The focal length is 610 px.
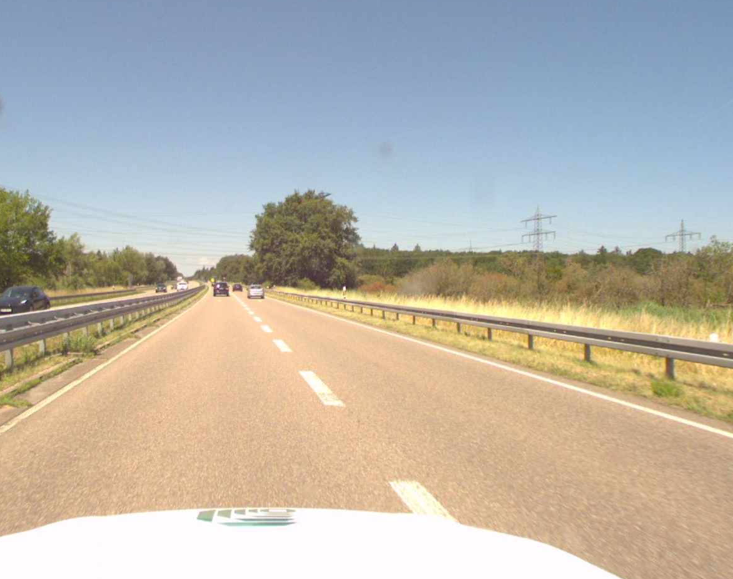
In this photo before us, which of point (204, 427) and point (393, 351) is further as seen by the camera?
point (393, 351)

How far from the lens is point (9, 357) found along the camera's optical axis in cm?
997

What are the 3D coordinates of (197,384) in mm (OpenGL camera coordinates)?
(-2591, -1434, -8882)

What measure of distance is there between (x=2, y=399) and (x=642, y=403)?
8026 millimetres

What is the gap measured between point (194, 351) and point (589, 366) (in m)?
7.88

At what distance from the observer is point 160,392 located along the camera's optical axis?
8.17 m

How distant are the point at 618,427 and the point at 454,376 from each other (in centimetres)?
361

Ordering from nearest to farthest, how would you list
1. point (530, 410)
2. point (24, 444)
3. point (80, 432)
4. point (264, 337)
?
point (24, 444)
point (80, 432)
point (530, 410)
point (264, 337)

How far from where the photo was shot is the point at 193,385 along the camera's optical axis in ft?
29.0

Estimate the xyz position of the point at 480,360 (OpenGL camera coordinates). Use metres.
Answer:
(2.01, -1.34, -12.37)

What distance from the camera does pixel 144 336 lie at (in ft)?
55.8

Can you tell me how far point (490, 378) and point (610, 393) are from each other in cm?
175

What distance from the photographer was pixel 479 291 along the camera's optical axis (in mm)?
55577

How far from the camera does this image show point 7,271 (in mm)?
56181

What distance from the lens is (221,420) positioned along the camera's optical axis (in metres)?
6.56

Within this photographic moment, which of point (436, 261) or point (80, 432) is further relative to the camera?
point (436, 261)

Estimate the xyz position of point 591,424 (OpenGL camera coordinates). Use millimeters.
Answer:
(2242, -1386, -7041)

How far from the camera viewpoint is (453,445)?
5.86 meters

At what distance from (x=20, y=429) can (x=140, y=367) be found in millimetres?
4893

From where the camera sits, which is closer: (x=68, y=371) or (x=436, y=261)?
(x=68, y=371)

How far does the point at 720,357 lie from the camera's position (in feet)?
28.9

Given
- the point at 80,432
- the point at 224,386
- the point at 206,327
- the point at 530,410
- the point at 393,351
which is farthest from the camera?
the point at 206,327

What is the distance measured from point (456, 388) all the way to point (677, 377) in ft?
10.3
